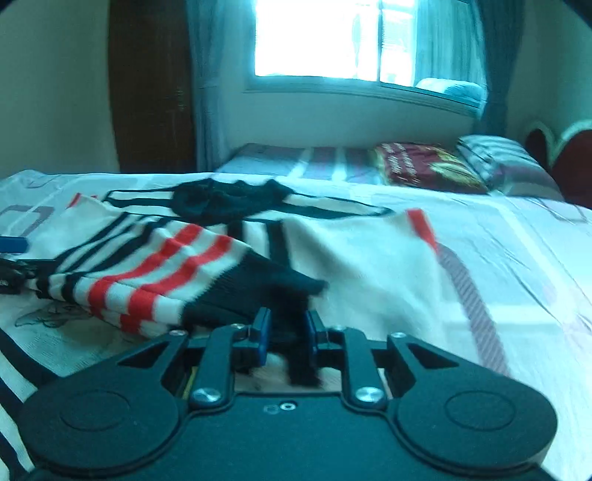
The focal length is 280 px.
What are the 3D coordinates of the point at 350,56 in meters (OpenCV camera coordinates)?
(0.391, -1.314, 1.480)

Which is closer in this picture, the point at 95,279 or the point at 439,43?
the point at 95,279

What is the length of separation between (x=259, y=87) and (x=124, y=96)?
3.729 feet

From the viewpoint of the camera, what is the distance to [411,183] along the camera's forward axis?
1039mm

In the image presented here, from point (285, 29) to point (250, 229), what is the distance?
1882mm

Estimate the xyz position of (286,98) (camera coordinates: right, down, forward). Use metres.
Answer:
(-0.031, -0.991, 1.583)

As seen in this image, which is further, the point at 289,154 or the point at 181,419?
the point at 289,154

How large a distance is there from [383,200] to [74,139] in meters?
2.288

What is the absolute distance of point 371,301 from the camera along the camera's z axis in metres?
0.187

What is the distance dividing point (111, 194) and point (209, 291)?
0.268 metres

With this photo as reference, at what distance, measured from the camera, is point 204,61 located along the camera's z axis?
1.367 meters

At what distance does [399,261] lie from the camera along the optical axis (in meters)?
0.216

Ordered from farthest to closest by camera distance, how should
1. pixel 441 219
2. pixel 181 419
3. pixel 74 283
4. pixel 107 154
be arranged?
pixel 107 154, pixel 441 219, pixel 74 283, pixel 181 419

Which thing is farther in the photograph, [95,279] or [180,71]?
[180,71]

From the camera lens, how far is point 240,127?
1711mm

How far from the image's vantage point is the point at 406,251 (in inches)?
8.77

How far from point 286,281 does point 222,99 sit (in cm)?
178.5

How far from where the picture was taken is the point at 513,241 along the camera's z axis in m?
0.255

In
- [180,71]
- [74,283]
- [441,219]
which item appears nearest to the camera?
[74,283]

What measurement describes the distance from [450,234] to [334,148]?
157.3 cm

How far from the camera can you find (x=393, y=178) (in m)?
1.052

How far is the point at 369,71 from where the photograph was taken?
150.9 centimetres

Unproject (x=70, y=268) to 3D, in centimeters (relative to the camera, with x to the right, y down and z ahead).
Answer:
(-21.6, 1.5, 20.6)
